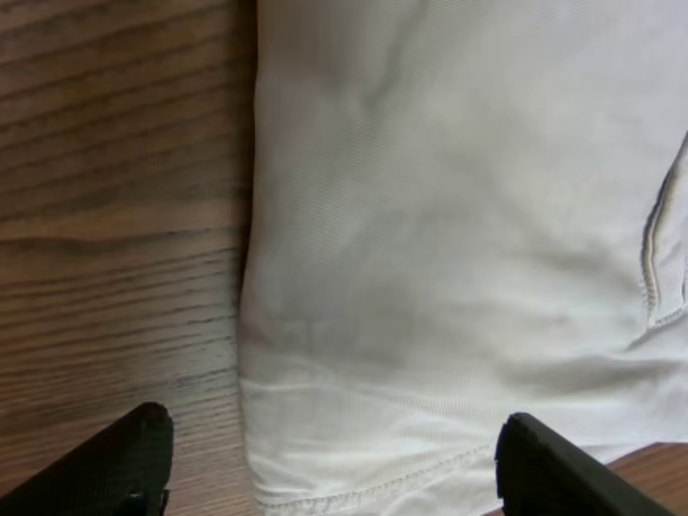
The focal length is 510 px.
<question>From the camera's point of view, is the spot at (x=232, y=152) or the spot at (x=146, y=418) farther away?</question>
<answer>the spot at (x=232, y=152)</answer>
<question>Which is at less depth: the spot at (x=50, y=47) or the spot at (x=197, y=394)?</question>
<answer>the spot at (x=50, y=47)</answer>
<question>Give me the depth of the spot at (x=344, y=457).</question>
<answer>19 cm</answer>
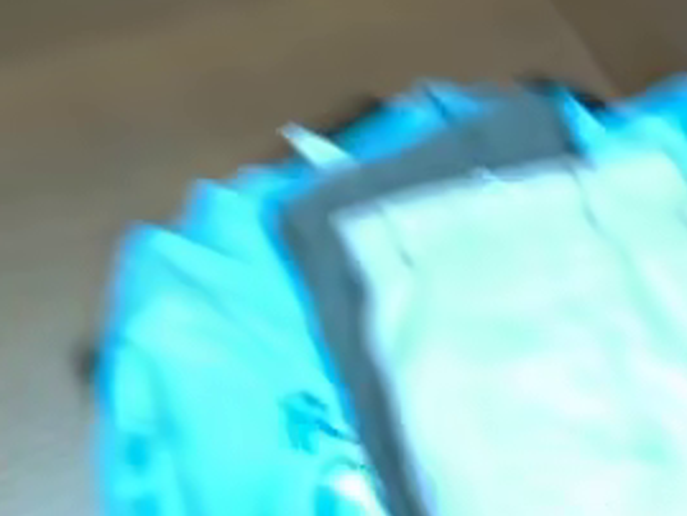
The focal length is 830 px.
<question>Which is at less depth: the spot at (x=606, y=24) or the spot at (x=284, y=458)?</question>
<answer>the spot at (x=284, y=458)</answer>
<question>Give me the depth of the spot at (x=62, y=399).</question>
<answer>50 cm</answer>
